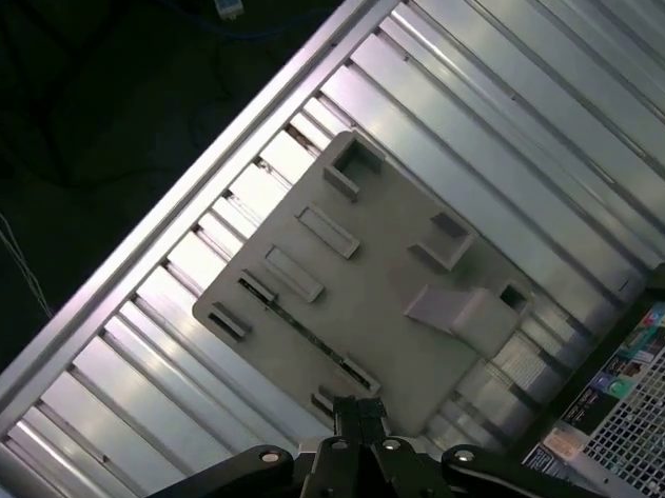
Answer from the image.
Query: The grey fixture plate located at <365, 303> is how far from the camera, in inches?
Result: 13.8 inches
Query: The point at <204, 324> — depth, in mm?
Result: 345 millimeters
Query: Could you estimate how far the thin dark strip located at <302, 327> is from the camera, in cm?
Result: 34.5 centimeters
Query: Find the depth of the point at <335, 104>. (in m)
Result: 0.367 meters
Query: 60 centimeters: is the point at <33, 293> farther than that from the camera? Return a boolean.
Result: true
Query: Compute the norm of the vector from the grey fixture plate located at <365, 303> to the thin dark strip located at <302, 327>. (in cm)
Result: 5.6 centimeters
